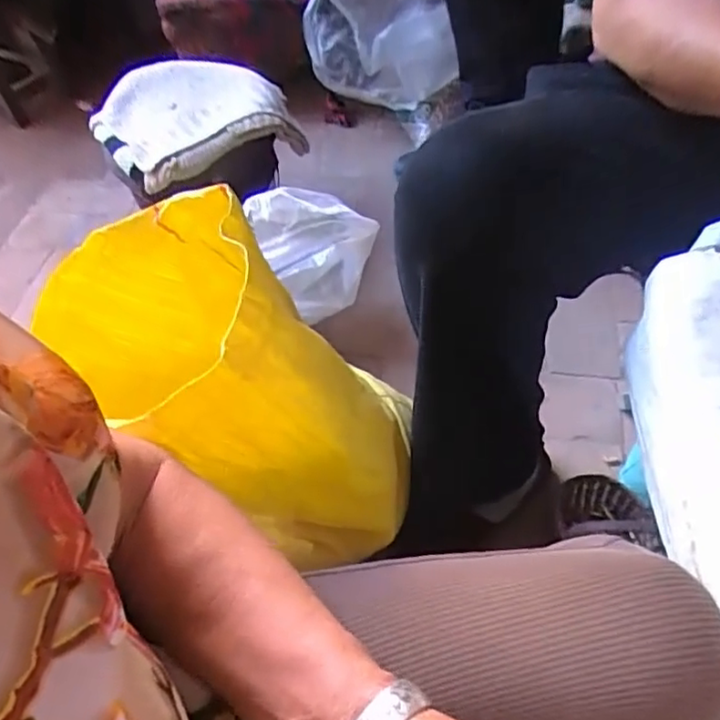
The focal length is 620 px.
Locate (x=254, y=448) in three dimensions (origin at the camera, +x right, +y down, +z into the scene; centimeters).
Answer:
(-7.2, 6.1, 42.2)

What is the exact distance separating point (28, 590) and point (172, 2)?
1.23m

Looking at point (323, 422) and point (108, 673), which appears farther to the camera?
point (323, 422)

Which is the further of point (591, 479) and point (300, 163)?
point (300, 163)

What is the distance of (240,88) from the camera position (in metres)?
0.94

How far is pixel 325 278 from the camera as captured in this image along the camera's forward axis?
0.93 m

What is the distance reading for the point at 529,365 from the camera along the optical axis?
69.2 cm

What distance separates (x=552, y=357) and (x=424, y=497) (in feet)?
0.92

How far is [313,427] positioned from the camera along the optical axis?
44.0 cm

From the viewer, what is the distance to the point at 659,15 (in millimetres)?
561

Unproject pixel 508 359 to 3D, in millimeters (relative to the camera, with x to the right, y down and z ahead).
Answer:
(165, -1, 688)

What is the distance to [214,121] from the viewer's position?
3.060 ft

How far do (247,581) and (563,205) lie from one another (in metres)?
0.58

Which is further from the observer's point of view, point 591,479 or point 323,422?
point 591,479

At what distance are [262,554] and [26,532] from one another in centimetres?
13.9

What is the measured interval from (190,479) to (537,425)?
49.7 centimetres

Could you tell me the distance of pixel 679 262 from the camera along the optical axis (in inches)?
19.81

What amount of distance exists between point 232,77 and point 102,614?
35.77 inches

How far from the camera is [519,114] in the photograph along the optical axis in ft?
1.96

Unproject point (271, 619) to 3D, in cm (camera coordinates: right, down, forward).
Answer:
(-4.1, 12.0, 28.6)

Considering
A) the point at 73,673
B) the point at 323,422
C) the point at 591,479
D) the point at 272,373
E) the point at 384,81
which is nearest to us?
the point at 73,673

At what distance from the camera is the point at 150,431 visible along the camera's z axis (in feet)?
1.18

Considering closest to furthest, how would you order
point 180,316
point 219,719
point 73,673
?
1. point 73,673
2. point 219,719
3. point 180,316
